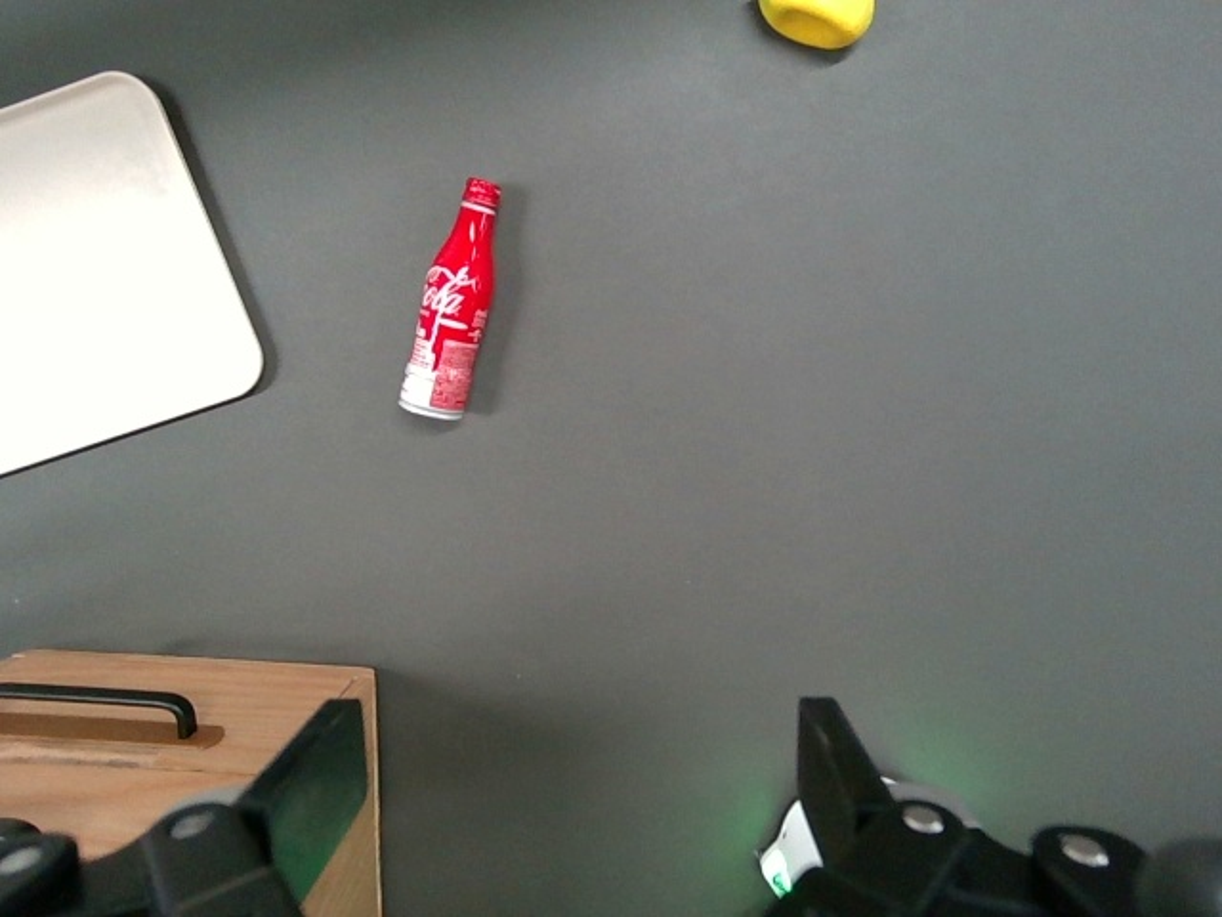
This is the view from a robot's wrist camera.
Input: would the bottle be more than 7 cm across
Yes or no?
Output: No.
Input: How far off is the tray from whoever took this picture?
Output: 62.9 cm.
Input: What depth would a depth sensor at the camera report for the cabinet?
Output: 55.2 cm.
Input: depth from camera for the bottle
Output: 58.1 cm.
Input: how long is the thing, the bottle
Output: 19.4 cm.
